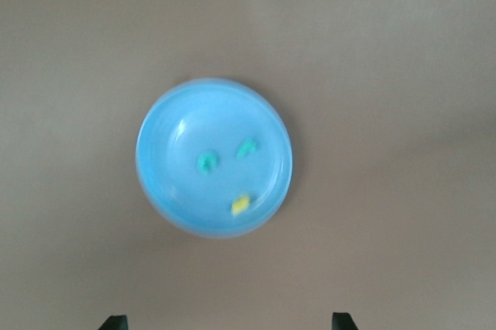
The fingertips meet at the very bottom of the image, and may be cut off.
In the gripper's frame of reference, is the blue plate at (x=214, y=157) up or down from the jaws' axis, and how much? up by 8.2 cm
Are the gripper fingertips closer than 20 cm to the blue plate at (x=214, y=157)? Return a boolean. false
